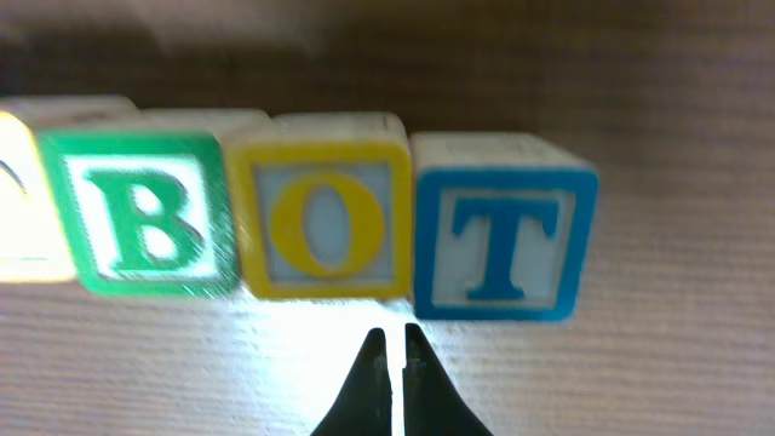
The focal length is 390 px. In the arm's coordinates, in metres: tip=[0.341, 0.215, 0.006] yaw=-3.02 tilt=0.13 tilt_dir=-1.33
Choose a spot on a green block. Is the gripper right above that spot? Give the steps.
Green block: at (138, 181)
Spot straight below the gripper: (384, 325)
Offset right in the image ≈ -0.041 m
Offset up in the image ≈ 0.047 m
Image right, in the arm's axes = (cos(yaw), sin(yaw)) = (cos(-3.02), sin(-3.02)) = (-0.993, -0.121)
Image up, in the arm's axes = (-sin(yaw), cos(yaw)) = (0.121, -0.993)
Move = offset right × image right + offset up × image up = -0.041 × (-0.993, -0.121) + 0.047 × (0.121, -0.993) = (0.046, -0.042) m
New position = tip + move = (0.341, 0.215) + (0.046, -0.042) = (0.387, 0.173) m
Distance to move = √(0.046² + (-0.042)²) = 0.062 m
Lined up (within 0.02 m)? 0.062 ≥ 0.02, so no
